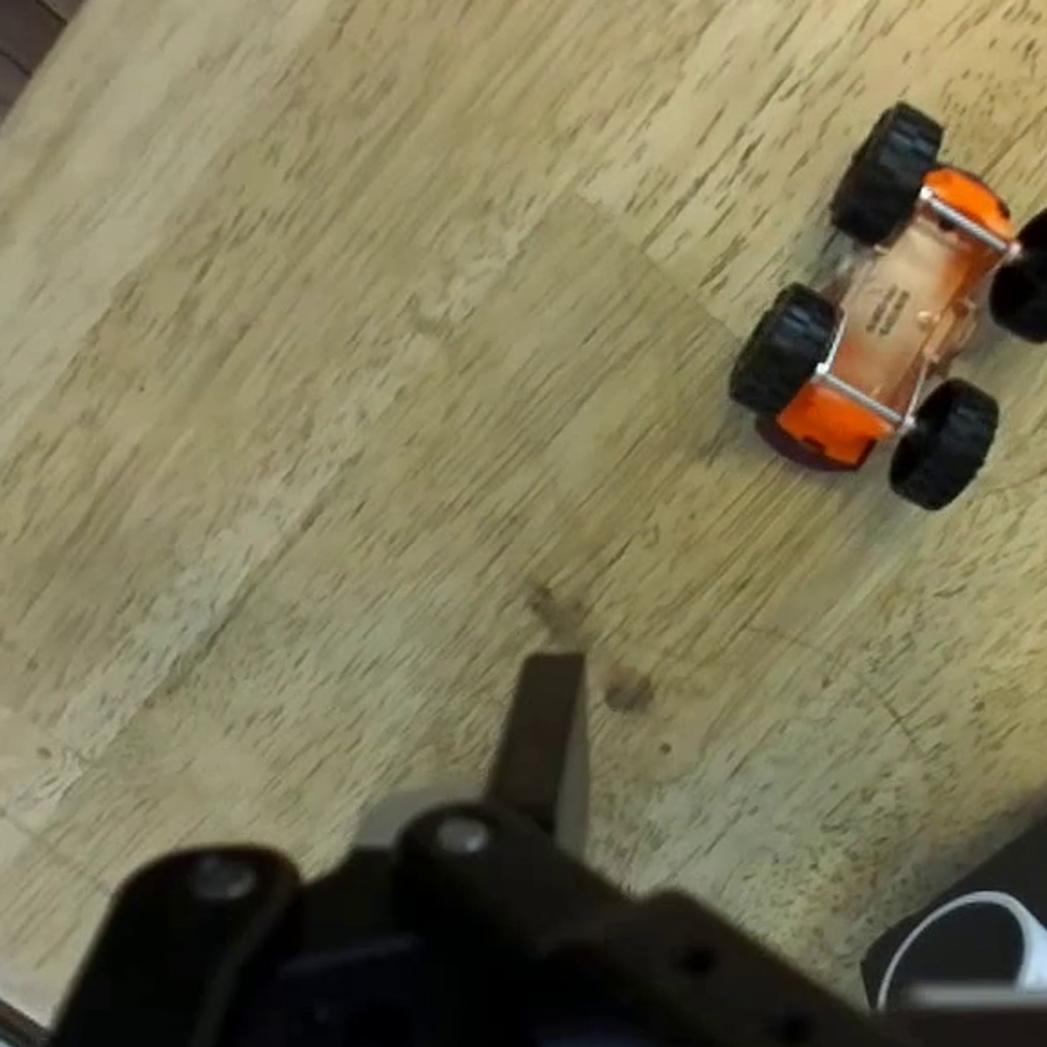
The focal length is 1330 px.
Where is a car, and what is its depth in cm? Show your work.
Location: (848, 387)
Edge pixels: (823, 467), (993, 193)
Size in pixels = sqrt((993 - 823)**2 + (467 - 193)**2) = 322 px
Physical size ~ 7.0 cm
Distance from the camera = focal length * physical size / size in pixels = 1330 * 7.0 / 322 = 28.9 cm
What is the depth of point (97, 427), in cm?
32.6
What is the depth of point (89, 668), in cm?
35.0
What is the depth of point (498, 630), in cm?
34.0
